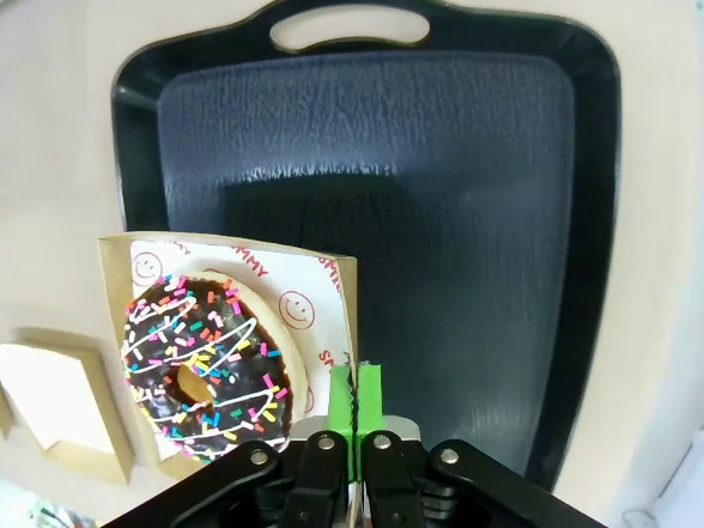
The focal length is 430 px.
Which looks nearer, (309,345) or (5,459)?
(309,345)

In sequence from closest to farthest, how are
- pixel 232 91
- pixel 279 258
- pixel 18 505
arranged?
1. pixel 279 258
2. pixel 232 91
3. pixel 18 505

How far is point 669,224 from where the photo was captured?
221mm

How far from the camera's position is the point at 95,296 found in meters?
0.303

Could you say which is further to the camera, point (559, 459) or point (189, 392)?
point (559, 459)

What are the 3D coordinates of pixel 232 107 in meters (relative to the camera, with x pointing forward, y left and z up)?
(0.242, 0.071, 0.094)

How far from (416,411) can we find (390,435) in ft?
0.618

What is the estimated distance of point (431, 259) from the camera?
0.821 ft

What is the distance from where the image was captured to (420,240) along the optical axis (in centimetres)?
24.8

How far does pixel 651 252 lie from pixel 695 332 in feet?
0.258

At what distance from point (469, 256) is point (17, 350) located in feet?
1.276

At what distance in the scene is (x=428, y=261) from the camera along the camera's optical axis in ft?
0.823

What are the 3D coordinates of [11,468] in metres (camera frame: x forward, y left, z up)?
(0.442, 0.500, -0.296)

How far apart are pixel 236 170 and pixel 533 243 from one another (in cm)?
18.1

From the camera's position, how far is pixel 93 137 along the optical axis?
10.27 inches

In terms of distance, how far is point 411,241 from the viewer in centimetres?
24.9

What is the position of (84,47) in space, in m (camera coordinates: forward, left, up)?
(0.242, 0.191, 0.157)

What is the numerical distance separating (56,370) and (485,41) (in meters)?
0.428

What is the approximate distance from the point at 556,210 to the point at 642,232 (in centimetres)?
6.2

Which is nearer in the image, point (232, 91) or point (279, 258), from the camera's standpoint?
point (279, 258)

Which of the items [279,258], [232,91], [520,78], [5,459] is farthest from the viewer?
[5,459]

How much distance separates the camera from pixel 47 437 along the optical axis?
1.227ft

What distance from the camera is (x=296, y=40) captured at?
224mm
